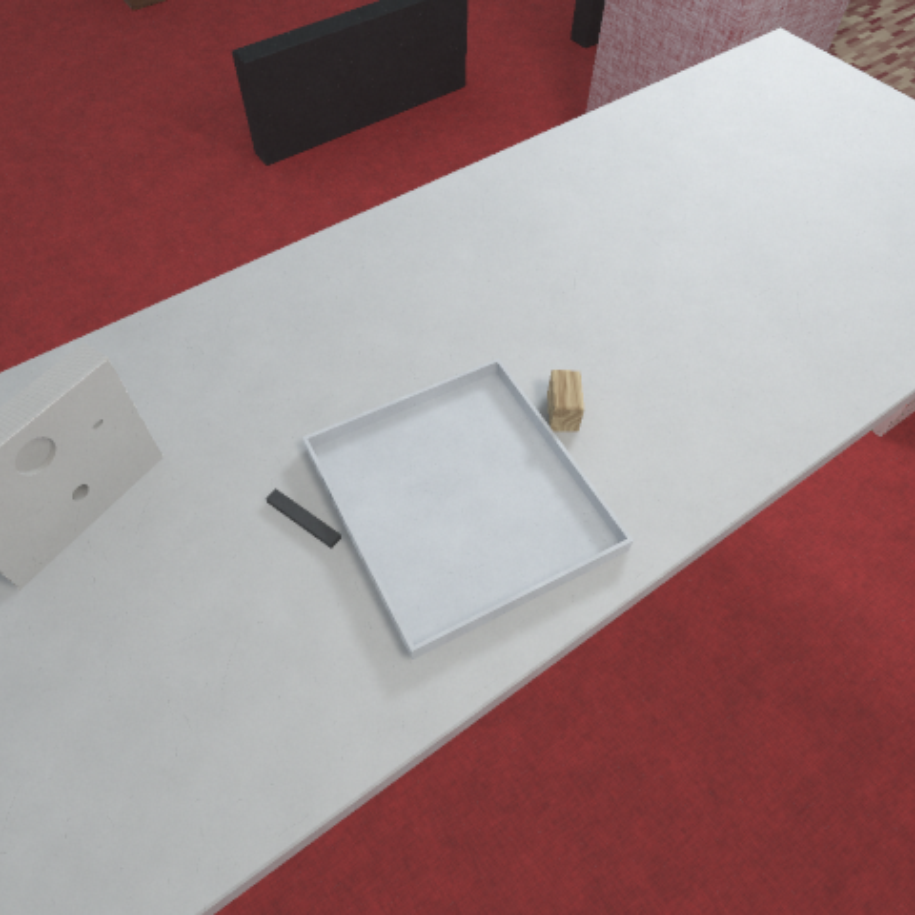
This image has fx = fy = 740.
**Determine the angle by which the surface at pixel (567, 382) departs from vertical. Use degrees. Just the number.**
90

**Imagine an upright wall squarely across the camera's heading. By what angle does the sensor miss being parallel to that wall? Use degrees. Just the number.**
56

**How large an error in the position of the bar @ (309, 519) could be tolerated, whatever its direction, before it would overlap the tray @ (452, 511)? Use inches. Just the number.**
0.3

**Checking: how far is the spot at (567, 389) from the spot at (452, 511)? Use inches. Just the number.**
6.0

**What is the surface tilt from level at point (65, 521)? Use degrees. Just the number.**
90

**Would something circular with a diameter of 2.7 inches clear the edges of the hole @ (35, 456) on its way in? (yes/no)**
no

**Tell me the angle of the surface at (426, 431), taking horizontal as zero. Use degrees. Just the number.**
0

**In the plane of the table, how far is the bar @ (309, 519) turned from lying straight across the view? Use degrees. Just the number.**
36

